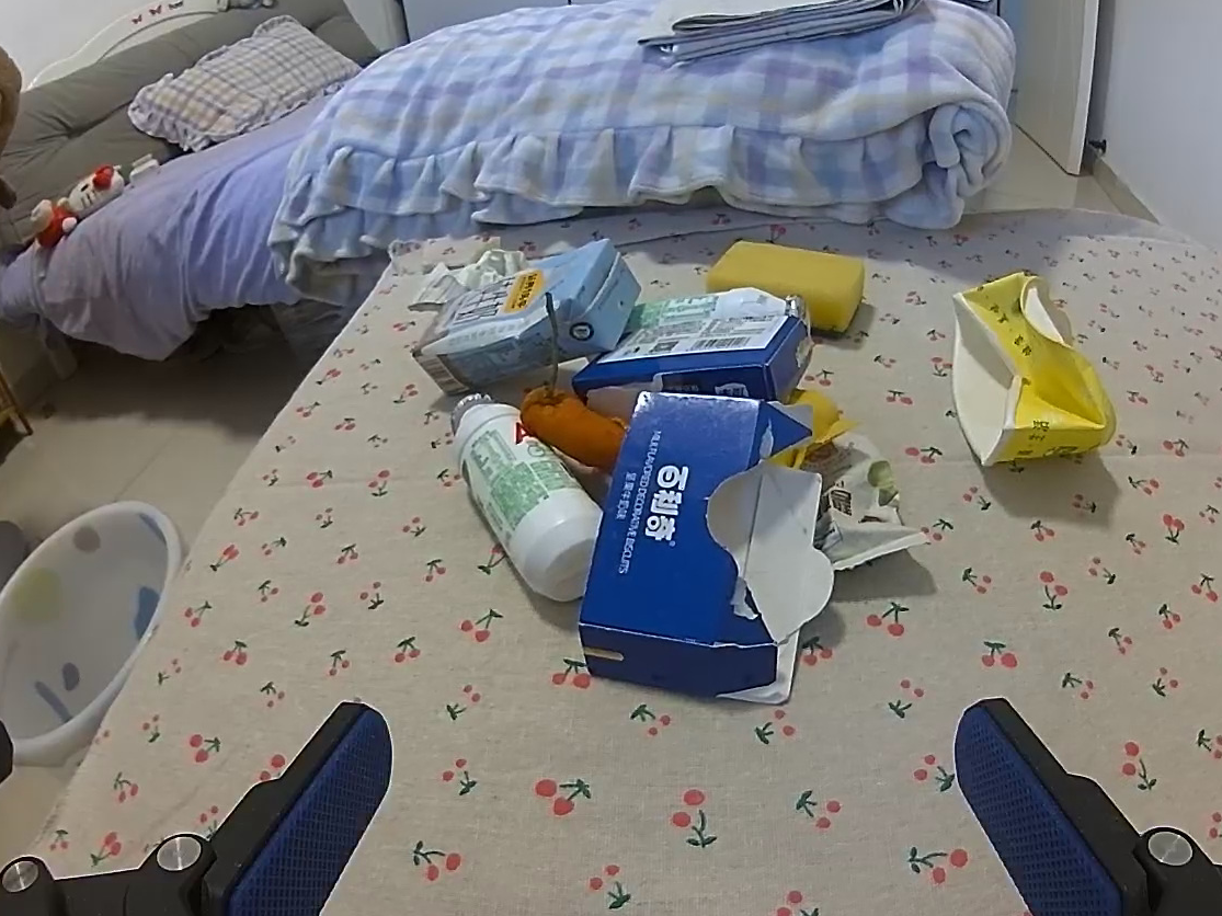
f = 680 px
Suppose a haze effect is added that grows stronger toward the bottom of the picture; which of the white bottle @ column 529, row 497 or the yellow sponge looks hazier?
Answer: the white bottle
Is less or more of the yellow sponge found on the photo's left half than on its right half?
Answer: less
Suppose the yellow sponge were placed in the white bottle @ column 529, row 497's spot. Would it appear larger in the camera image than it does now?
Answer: yes
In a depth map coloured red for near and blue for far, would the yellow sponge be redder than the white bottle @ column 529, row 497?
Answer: no
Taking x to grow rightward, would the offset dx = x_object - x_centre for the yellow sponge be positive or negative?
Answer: positive
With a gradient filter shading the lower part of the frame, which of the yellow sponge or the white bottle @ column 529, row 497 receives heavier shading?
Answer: the white bottle
